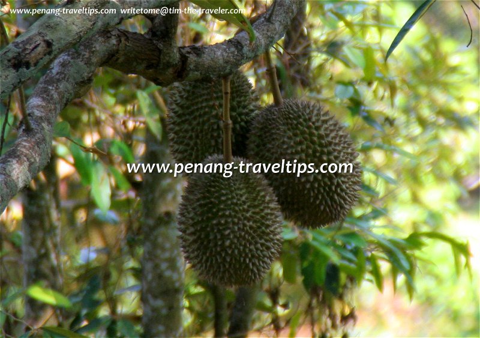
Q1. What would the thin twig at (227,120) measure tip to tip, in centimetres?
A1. 15.2 cm

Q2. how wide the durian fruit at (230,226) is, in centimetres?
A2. 17.9 cm

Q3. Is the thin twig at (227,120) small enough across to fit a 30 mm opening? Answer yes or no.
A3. Yes

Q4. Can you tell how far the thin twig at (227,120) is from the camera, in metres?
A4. 1.367 m

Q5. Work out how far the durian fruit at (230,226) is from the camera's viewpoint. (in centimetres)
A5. 135.8 cm

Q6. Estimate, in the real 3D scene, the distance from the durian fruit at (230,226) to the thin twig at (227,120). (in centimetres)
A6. 18.3 cm

